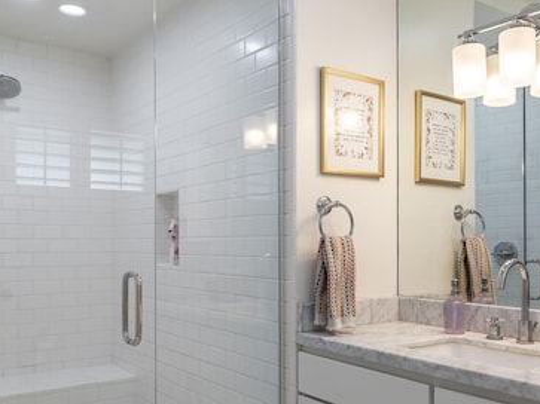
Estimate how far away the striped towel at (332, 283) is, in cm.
213.3
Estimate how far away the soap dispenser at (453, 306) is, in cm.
218.9
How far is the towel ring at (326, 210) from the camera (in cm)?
223.4
